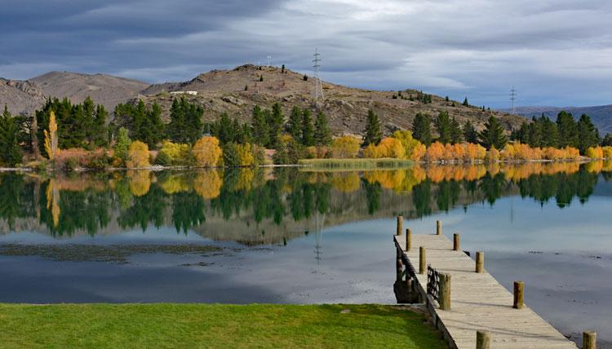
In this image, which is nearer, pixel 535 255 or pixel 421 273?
pixel 421 273

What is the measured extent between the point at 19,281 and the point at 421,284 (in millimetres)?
22362

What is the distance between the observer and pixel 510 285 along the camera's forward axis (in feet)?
108

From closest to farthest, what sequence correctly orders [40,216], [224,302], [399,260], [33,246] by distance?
[224,302] → [399,260] → [33,246] → [40,216]

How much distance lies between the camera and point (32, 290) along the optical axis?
1257 inches

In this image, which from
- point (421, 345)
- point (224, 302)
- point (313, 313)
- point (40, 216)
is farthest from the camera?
point (40, 216)

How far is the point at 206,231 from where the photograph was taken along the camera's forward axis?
53594mm

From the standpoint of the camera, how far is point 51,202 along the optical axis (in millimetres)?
76562

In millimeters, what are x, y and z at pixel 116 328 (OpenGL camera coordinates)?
(-6681, -5416, -21391)

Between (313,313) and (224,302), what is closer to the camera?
(313,313)

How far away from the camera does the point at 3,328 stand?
21297mm

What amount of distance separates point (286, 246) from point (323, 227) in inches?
434

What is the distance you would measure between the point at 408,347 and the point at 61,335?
11625 millimetres

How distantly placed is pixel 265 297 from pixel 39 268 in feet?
53.9

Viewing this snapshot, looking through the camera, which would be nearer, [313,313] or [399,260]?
[313,313]

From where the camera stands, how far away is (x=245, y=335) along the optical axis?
20.9 metres

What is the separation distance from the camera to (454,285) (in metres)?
27.2

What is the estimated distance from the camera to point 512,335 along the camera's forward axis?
2017 cm

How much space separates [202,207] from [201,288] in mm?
39706

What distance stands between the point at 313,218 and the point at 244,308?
37.9m

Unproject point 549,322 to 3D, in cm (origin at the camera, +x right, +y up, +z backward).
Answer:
(1039, -632, -2592)

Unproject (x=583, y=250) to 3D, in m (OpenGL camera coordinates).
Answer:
(20.07, -5.51, -43.88)

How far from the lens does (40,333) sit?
20672 mm
